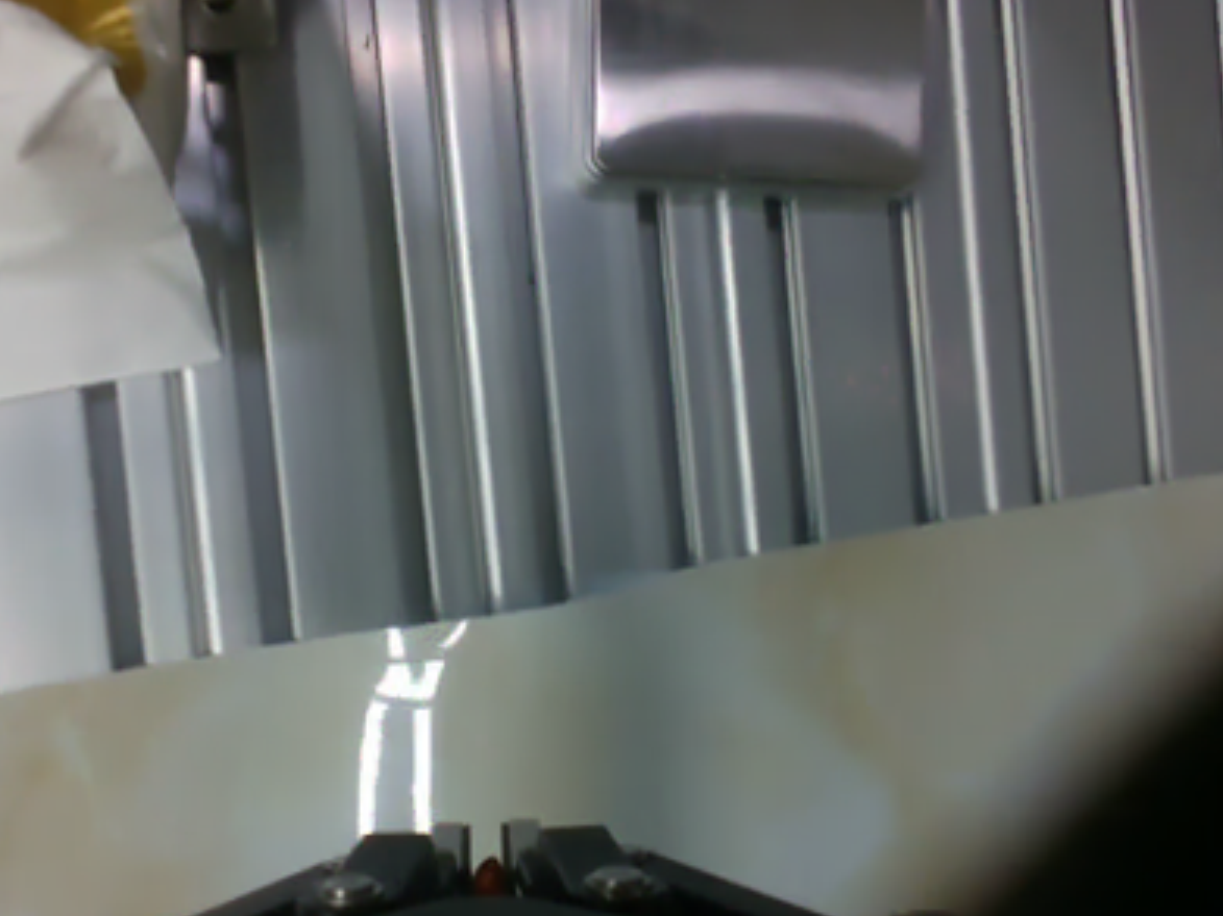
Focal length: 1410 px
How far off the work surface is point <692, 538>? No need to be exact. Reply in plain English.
It's 0 in up.

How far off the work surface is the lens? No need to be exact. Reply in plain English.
The camera is at 15 in.

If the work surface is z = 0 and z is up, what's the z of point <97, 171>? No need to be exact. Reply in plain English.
Its height is 2 in.

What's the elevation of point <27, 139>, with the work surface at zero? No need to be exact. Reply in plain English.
Its height is 2 in.

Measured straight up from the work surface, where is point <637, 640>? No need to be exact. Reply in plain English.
Its height is 0 in.

